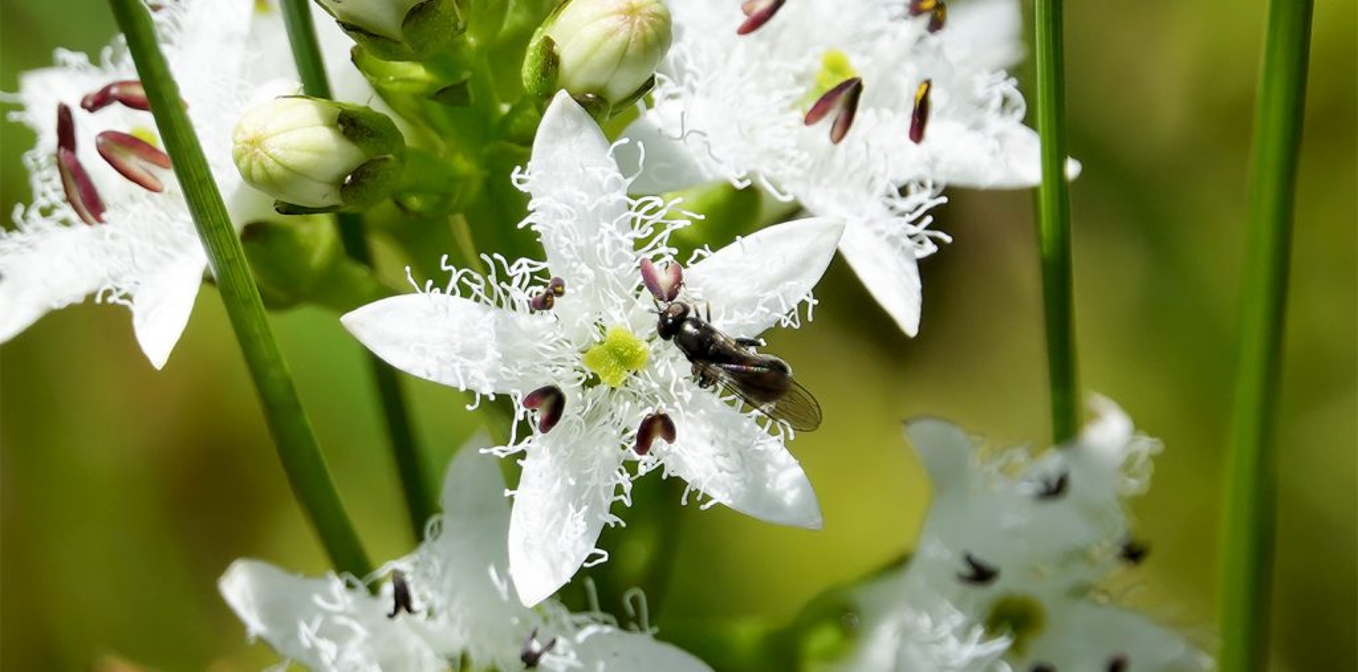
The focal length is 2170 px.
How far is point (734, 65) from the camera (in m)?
0.097
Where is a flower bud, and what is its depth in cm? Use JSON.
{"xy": [318, 154], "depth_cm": 8.5}
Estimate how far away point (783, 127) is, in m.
0.097
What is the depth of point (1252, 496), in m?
0.088
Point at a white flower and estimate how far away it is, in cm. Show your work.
Location: (605, 354)
Opposite edges: (519, 175), (776, 521)
Apparent span = √((776 - 519)² + (521 - 175)²) = 431 px
Physical span ≈ 1.7 cm
Distance from the camera = focal length · physical span / apparent span = 2170 · 1.7 / 431 = 8.6 cm
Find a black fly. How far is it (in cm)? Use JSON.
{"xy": [730, 357], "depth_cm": 8.6}
